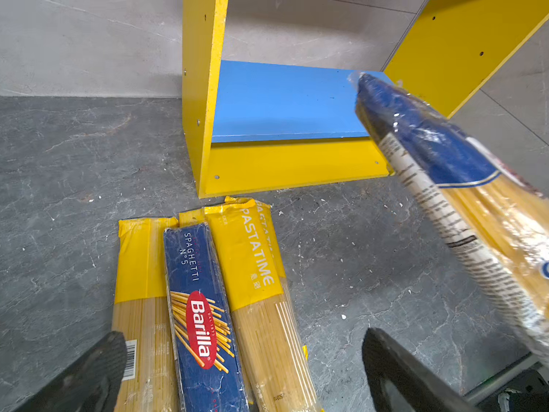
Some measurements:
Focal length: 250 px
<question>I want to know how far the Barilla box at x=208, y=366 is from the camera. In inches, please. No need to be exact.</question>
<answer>11 inches.</answer>
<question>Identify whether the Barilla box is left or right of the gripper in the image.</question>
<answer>Left.</answer>
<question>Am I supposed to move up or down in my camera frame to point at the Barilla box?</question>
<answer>Down.</answer>
